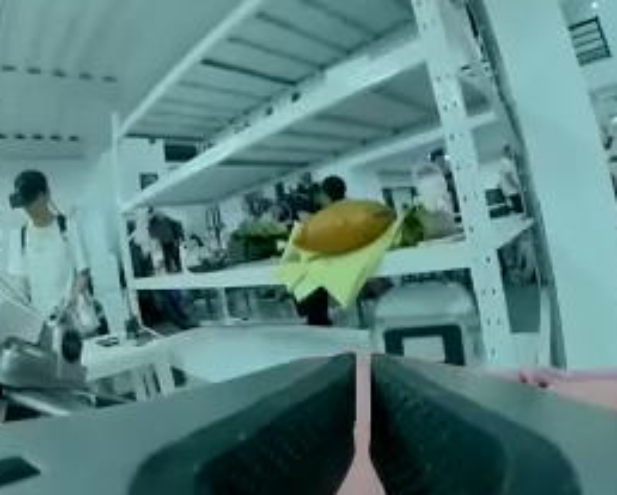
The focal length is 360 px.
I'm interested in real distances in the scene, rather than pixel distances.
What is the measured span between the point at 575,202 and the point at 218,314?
2.220 metres

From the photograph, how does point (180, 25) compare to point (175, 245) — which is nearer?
point (175, 245)

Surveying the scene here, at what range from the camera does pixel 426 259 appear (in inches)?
28.03

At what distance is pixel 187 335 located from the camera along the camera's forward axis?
2056mm

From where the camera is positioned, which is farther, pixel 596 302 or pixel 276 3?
pixel 276 3

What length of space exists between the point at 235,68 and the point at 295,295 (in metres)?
1.039

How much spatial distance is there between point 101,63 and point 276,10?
2.677m

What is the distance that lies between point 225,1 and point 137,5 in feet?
2.140

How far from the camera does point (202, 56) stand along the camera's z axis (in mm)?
1260

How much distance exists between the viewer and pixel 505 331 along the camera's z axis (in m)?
0.619

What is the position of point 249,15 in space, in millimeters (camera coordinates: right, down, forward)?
(-215, -748, 1040)

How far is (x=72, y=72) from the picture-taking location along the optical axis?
2.903 meters

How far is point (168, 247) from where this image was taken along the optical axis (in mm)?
2144

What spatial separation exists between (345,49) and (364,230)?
98.7 cm

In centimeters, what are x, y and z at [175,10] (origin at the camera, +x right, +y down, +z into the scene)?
(-105.5, -171.2, 231.2)

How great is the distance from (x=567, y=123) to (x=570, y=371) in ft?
2.402

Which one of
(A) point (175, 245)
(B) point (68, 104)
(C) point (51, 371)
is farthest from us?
(B) point (68, 104)

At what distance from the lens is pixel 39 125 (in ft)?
12.494

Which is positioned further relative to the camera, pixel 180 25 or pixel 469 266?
pixel 180 25

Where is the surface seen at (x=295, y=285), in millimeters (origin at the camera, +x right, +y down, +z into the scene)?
(-35, 102, 978)

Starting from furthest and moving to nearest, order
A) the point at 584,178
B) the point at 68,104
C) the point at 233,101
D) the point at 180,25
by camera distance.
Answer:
the point at 68,104, the point at 180,25, the point at 233,101, the point at 584,178

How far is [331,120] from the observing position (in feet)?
3.489

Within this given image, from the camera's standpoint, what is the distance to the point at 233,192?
204.3 centimetres
